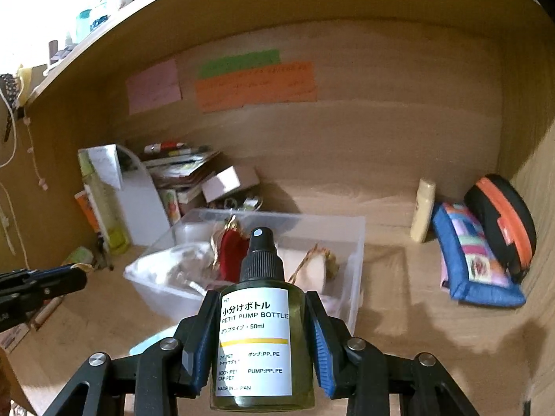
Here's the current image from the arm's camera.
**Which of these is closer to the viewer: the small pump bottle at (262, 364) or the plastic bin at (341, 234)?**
the small pump bottle

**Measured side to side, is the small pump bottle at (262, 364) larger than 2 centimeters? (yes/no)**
yes

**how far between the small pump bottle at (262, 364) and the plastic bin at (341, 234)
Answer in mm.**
249 millimeters

